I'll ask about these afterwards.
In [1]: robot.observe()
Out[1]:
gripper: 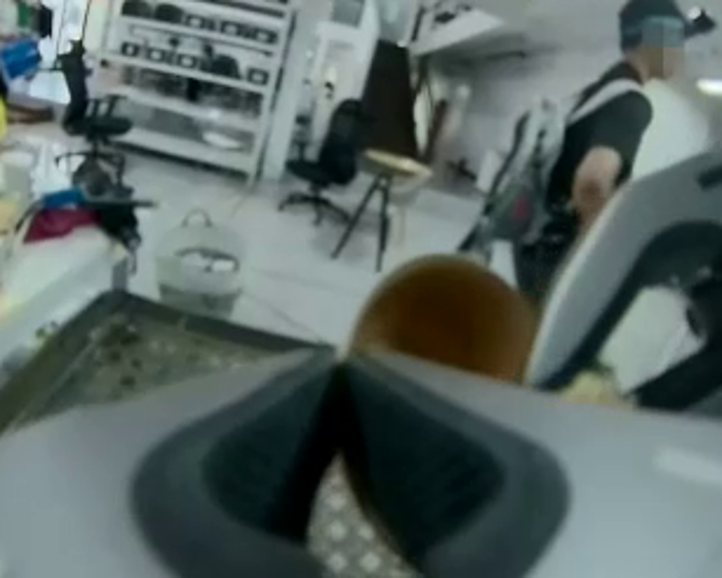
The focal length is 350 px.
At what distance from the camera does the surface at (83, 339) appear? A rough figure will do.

0.5 meters

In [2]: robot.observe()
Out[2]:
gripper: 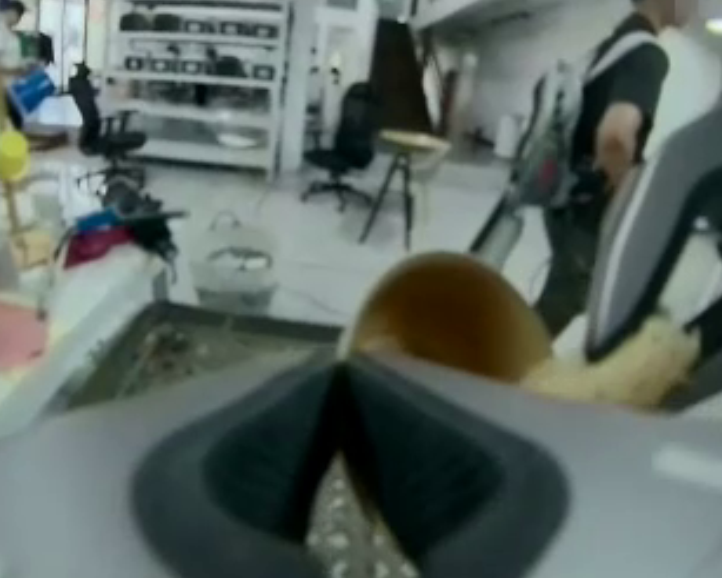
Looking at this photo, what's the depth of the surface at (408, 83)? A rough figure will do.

3.8 meters

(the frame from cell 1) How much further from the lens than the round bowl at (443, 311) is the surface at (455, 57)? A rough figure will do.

4.3 meters

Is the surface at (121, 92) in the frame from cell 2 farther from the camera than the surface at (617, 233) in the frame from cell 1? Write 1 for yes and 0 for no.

1

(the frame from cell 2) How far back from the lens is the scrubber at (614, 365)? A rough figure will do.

0.1 meters

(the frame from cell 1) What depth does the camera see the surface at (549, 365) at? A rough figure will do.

0.1 meters

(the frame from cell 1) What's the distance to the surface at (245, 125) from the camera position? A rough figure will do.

3.2 meters

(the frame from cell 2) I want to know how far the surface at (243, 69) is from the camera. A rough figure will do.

2.9 meters

